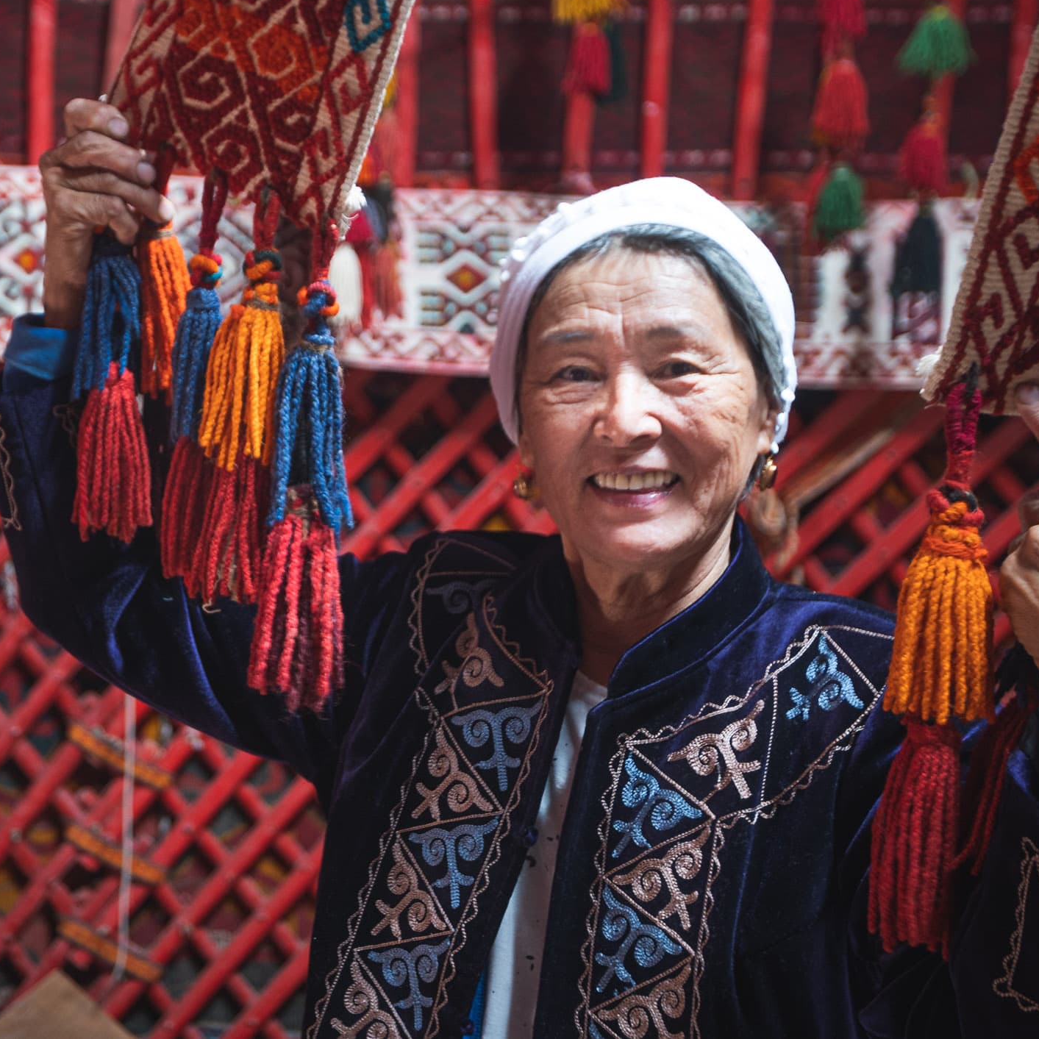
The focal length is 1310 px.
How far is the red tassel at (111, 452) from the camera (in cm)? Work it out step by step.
Edges: (112, 361), (112, 536)
True size ~ 14.2 cm
Apparent size = 536 - 361 = 175 px
Distance = focal length * true size / apparent size = 1310 * 14.2 / 175 = 106.3 cm
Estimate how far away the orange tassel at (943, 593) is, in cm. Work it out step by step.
Edges: (942, 490), (936, 724)
True size ~ 14.5 cm
Apparent size = sqrt((942 - 936)**2 + (724 - 490)**2) = 234 px
Distance = focal length * true size / apparent size = 1310 * 14.5 / 234 = 81.2 cm
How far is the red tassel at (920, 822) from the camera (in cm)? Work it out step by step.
Edges: (909, 721), (889, 951)
True size ~ 14.3 cm
Apparent size = sqrt((909 - 889)**2 + (951 - 721)**2) = 231 px
Distance = focal length * true size / apparent size = 1310 * 14.3 / 231 = 81.1 cm
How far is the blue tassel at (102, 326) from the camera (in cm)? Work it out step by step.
Edges: (104, 234), (81, 396)
True size ~ 13.3 cm
Apparent size = sqrt((104 - 81)**2 + (396 - 234)**2) = 164 px
Distance = focal length * true size / apparent size = 1310 * 13.3 / 164 = 106.2 cm
